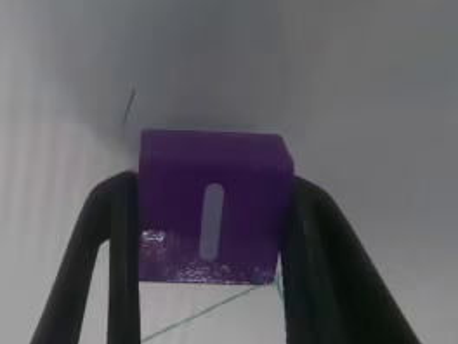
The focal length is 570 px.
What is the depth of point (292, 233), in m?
0.110
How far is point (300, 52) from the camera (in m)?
0.125
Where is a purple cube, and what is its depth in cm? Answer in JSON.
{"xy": [214, 176], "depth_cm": 11.1}
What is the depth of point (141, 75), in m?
0.126
